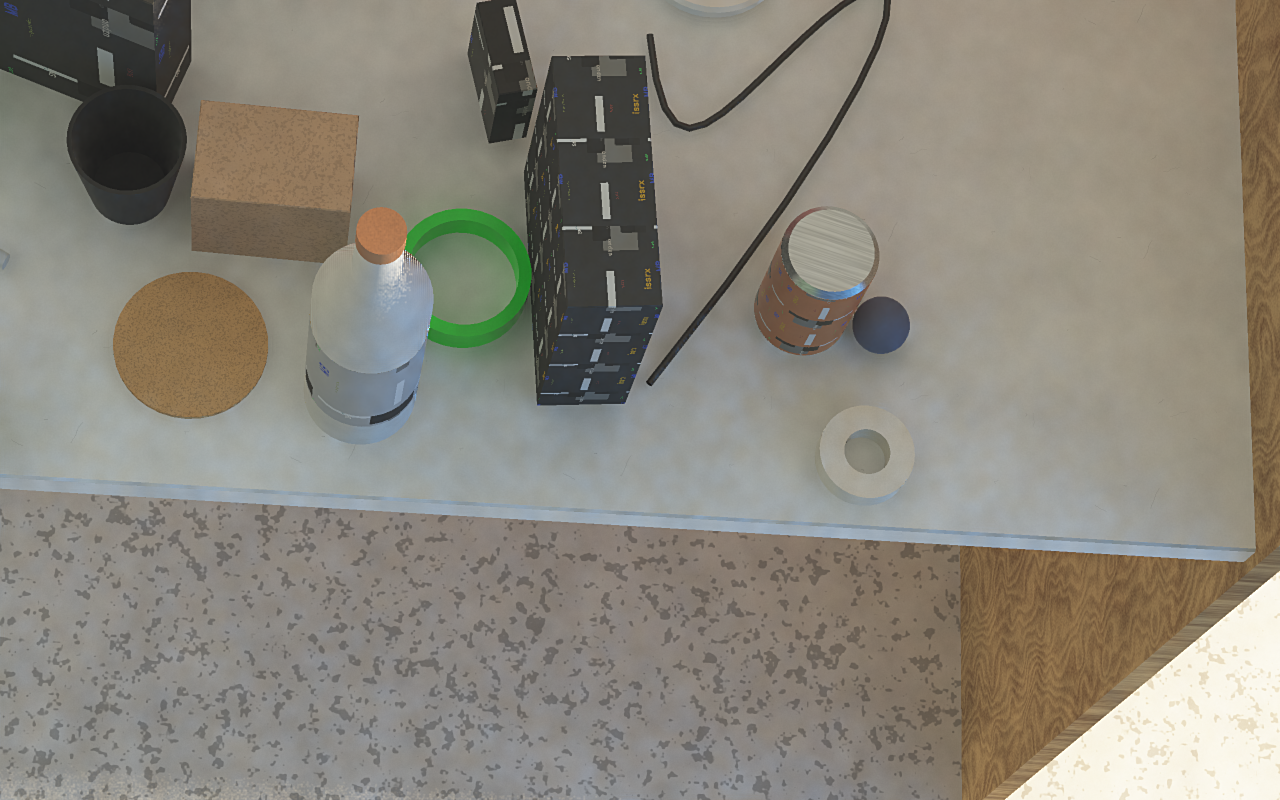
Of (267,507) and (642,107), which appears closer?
(642,107)

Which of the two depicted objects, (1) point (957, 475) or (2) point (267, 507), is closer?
(1) point (957, 475)

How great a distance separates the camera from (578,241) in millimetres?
2012

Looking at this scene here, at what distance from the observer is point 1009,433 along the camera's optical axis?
222.1cm

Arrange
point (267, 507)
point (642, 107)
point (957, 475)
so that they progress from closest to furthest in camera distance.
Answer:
1. point (642, 107)
2. point (957, 475)
3. point (267, 507)

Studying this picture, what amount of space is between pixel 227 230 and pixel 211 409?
12.1cm

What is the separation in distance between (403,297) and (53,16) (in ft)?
1.088

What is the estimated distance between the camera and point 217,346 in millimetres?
2164

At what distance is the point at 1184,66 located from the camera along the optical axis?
2.327 meters

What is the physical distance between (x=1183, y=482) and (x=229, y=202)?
26.97 inches

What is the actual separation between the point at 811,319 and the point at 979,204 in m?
0.197

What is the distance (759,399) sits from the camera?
2.205m

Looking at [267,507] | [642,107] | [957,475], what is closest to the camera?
[642,107]

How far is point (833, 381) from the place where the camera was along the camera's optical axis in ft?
7.271

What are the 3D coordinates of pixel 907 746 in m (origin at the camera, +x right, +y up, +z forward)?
(0.259, -0.335, 3.099)

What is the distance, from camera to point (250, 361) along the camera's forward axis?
216.3 centimetres

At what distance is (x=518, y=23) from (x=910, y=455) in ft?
1.303

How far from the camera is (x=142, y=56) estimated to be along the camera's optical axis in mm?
2099

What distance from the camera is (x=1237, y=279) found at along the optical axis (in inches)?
89.73

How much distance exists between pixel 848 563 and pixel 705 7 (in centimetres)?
98.9

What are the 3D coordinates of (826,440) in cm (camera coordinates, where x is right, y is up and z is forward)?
(12.7, -2.8, 218.2)

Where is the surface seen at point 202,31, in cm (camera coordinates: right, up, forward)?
(-30.6, 25.8, 223.9)
